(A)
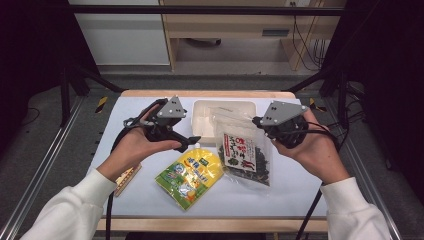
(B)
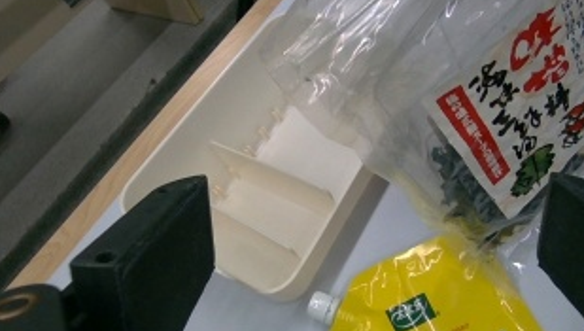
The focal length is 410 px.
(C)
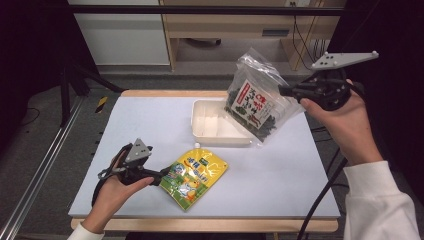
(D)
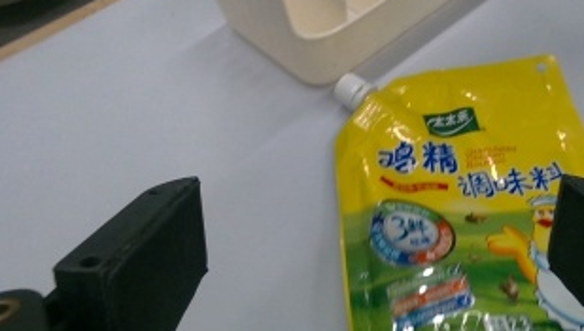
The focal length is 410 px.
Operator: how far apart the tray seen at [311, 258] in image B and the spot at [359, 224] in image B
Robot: about 68 millimetres
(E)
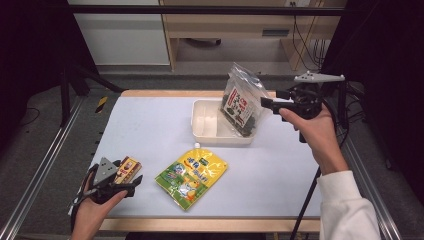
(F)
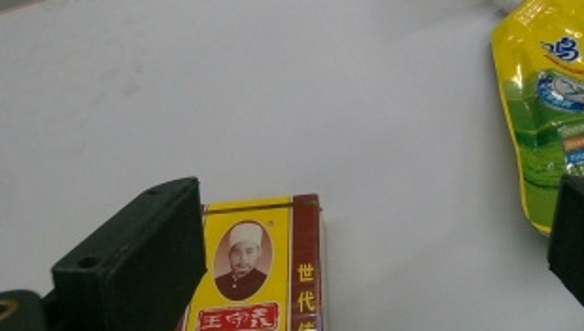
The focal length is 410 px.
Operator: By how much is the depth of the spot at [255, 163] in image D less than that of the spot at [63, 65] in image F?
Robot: 53 millimetres
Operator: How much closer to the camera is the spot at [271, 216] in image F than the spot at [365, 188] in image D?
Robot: 48 millimetres
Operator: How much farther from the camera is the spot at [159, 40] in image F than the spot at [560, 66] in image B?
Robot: 114 millimetres
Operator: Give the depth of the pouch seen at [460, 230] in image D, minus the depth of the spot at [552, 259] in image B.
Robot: 107 millimetres
